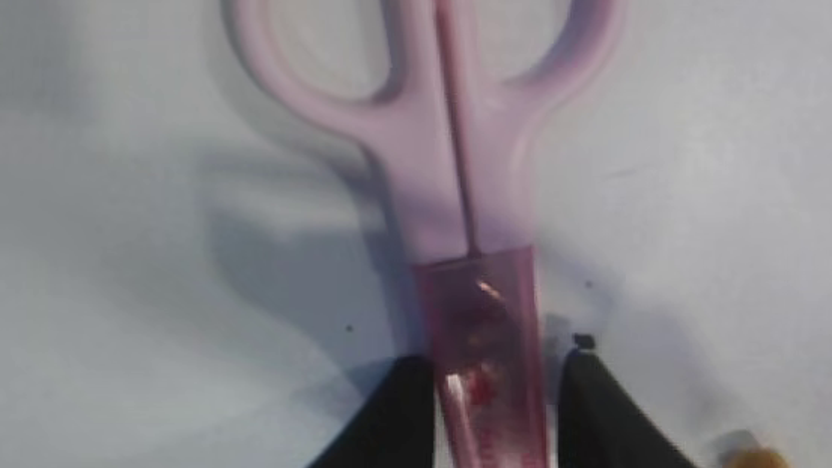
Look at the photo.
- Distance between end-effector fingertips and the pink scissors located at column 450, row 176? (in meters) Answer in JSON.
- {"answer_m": 0.040}
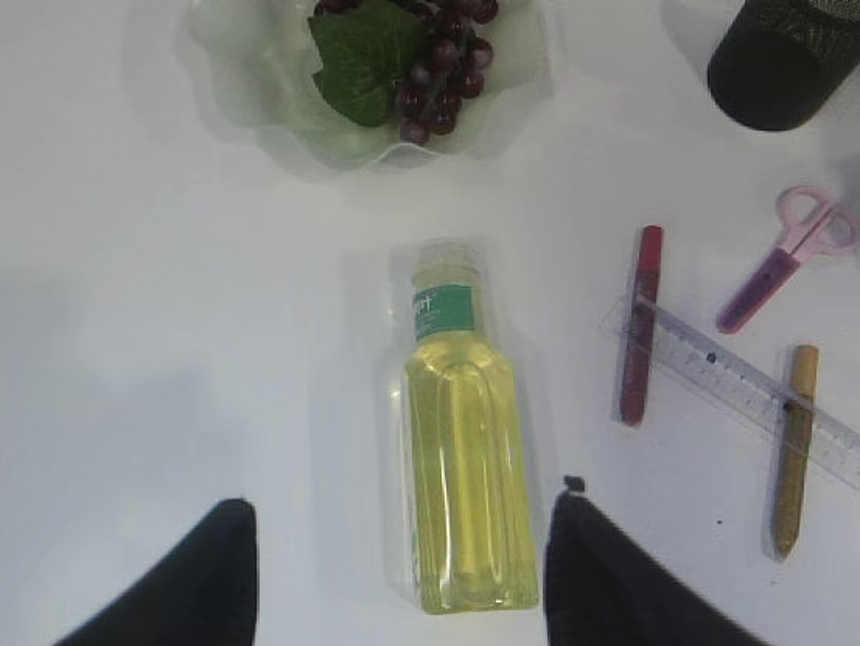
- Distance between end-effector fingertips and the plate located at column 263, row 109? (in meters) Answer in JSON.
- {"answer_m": 0.418}
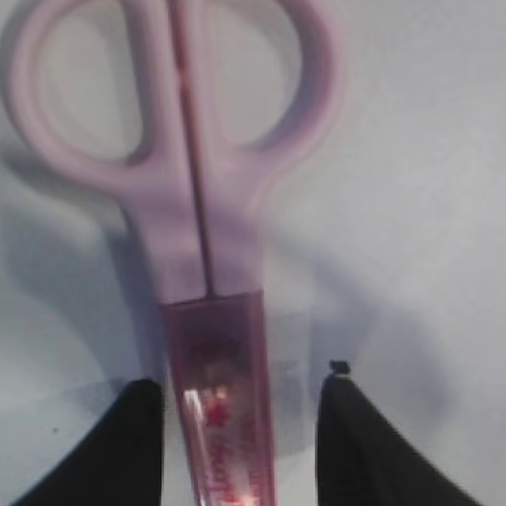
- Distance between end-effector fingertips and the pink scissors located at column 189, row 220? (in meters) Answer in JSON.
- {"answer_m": 0.039}
